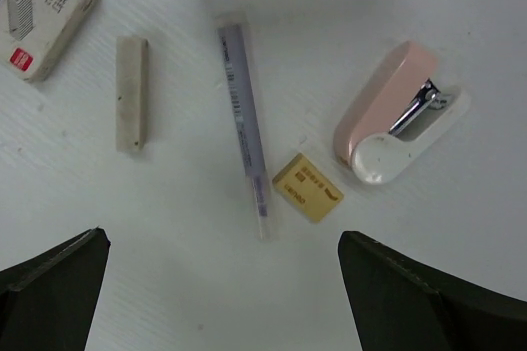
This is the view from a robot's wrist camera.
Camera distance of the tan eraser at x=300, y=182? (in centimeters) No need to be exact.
About 21 centimeters
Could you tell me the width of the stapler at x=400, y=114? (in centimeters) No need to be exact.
About 5 centimeters
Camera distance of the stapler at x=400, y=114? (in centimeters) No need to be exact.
About 18 centimeters
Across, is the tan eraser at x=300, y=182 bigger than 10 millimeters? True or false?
True
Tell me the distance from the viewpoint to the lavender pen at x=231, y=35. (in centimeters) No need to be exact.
About 19 centimeters
